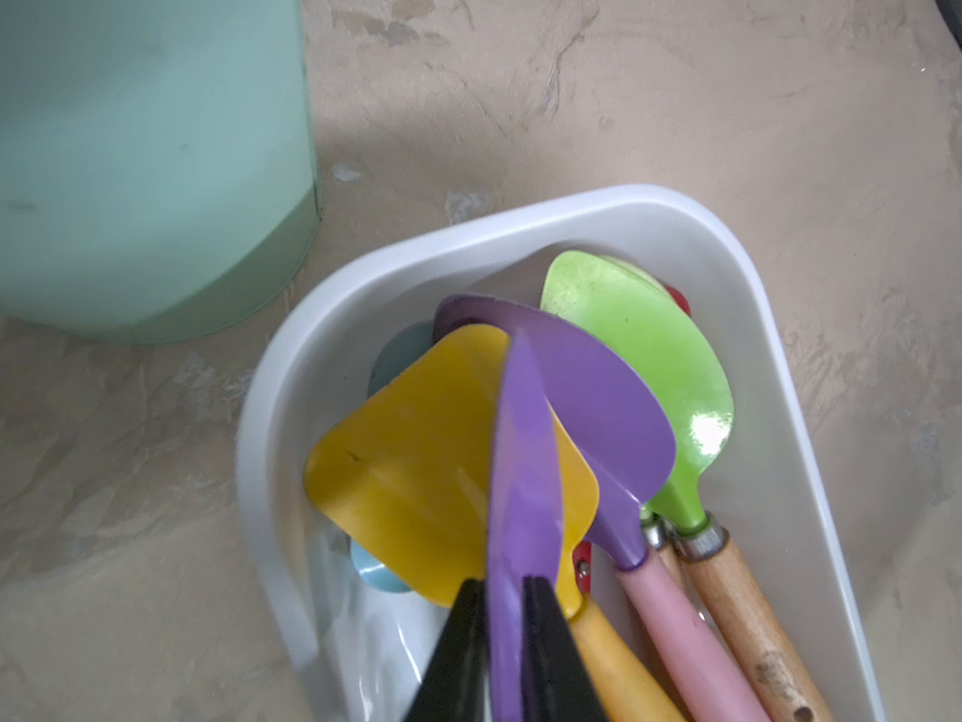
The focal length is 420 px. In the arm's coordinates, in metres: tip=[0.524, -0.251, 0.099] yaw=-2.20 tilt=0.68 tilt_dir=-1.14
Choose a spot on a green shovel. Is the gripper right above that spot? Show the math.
Green shovel: pixel (649, 361)
Where the gripper would land: (443, 525)
Gap right in the image ≈ 0.065 m
Gap up in the image ≈ 0.057 m
Image right, in the arm's axes = (cos(yaw), sin(yaw)) = (cos(-2.20), sin(-2.20)) = (-0.589, -0.808)
Image up, in the arm's axes = (-sin(yaw), cos(yaw)) = (0.808, -0.589)
Move = gap right × image right + gap up × image up = 0.065 × (-0.589, -0.808) + 0.057 × (0.808, -0.589) = (0.008, -0.086) m
New position = tip + move = (0.524, -0.251) + (0.008, -0.086) = (0.532, -0.337) m
Distance to move = √(0.008² + (-0.086)²) = 0.086 m
Lined up (within 0.02 m)? 0.086 ≥ 0.02, so no
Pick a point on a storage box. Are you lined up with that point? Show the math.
Storage box: pixel (577, 206)
Where the gripper would land: (443, 525)
Gap right in the image ≈ 0.029 m
Gap up in the image ≈ 0.099 m
Image right, in the arm's axes = (cos(yaw), sin(yaw)) = (cos(-2.20), sin(-2.20)) = (-0.589, -0.808)
Image up, in the arm's axes = (-sin(yaw), cos(yaw)) = (0.808, -0.589)
Move = gap right × image right + gap up × image up = 0.029 × (-0.589, -0.808) + 0.099 × (0.808, -0.589) = (0.063, -0.082) m
New position = tip + move = (0.524, -0.251) + (0.063, -0.082) = (0.587, -0.333) m
Distance to move = √(0.063² + (-0.082)²) = 0.103 m
Lined up (within 0.02 m)? 0.103 ≥ 0.02, so no
